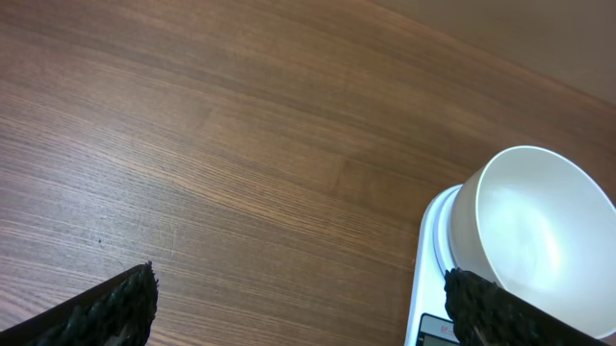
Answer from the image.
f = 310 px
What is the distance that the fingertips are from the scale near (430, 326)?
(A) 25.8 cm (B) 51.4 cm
A

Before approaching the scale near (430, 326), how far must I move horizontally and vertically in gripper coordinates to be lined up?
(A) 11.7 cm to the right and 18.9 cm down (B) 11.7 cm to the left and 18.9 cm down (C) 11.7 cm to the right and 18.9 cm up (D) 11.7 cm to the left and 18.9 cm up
A

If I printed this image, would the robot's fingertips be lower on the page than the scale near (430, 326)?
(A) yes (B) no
B

